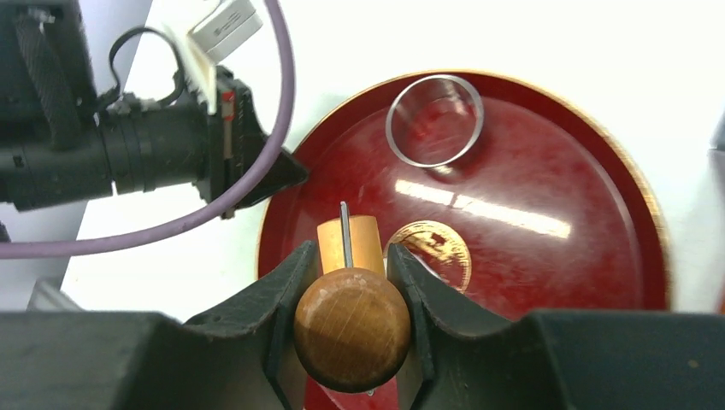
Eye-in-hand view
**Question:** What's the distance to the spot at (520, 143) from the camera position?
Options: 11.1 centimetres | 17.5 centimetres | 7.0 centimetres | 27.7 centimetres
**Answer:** 27.7 centimetres

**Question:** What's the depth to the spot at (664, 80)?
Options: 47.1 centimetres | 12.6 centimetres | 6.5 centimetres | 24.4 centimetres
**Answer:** 24.4 centimetres

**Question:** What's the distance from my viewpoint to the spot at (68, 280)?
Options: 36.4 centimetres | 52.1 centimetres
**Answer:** 52.1 centimetres

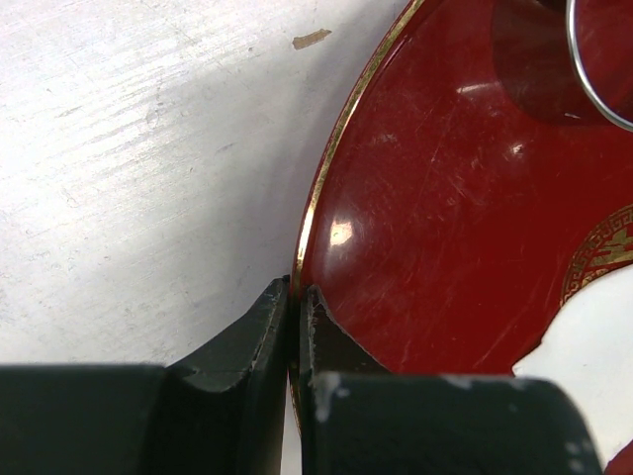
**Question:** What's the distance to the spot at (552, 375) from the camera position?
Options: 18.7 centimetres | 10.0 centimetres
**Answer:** 18.7 centimetres

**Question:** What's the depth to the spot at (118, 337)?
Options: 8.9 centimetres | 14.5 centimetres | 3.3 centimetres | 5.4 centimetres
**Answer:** 14.5 centimetres

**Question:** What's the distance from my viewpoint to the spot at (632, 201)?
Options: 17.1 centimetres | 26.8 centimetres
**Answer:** 17.1 centimetres

